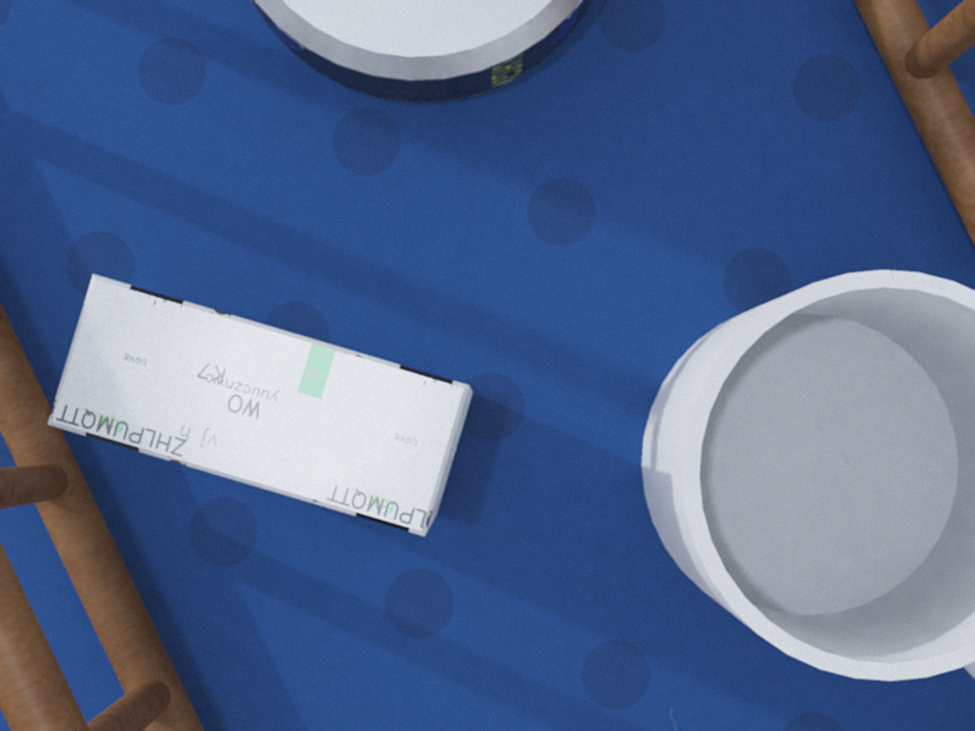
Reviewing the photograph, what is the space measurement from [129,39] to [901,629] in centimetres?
20.9

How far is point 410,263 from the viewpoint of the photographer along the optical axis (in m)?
0.408

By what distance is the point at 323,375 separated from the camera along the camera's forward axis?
0.327 meters

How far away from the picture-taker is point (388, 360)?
407mm

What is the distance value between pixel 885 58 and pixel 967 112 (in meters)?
0.021

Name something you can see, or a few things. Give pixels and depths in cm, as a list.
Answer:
- box (261, 405): 32.7 cm

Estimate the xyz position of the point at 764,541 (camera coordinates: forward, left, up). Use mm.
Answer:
(402, -60, -38)

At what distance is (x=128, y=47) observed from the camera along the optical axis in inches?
16.10

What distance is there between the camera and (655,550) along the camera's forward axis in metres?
0.406

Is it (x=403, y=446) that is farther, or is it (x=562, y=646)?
(x=562, y=646)

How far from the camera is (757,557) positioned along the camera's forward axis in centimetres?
40.2

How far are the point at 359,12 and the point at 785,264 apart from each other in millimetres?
110

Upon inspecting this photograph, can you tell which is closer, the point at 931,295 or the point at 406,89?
the point at 931,295

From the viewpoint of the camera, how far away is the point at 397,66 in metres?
0.376

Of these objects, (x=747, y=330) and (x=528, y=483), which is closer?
(x=747, y=330)

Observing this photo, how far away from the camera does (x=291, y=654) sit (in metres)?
0.405

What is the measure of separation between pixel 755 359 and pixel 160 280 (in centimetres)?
13.2

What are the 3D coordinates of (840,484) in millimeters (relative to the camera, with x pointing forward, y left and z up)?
(402, -77, -26)
